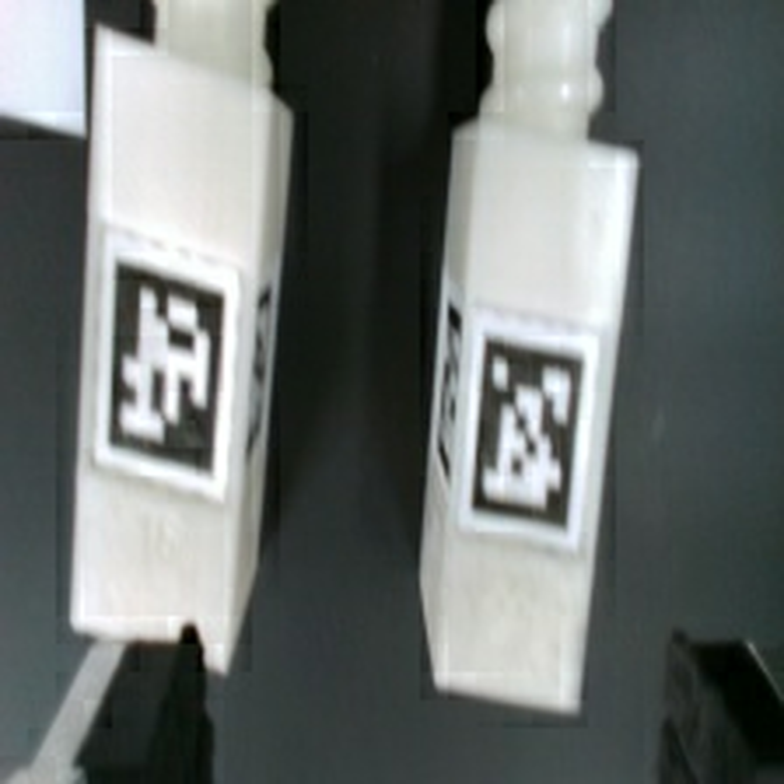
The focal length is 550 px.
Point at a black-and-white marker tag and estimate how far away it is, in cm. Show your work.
Location: (166, 316)
Edge pixels: (99, 361), (229, 366)
Apparent size = sqrt((229 - 99)^2 + (366 - 361)^2) = 130 px
Real size ≈ 2.3 cm
Depth = focal length * real size / apparent size = 550 * 2.3 / 130 = 9.7 cm
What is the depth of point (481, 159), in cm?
10.1
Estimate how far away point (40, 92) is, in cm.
12.2
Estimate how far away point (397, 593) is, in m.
0.14
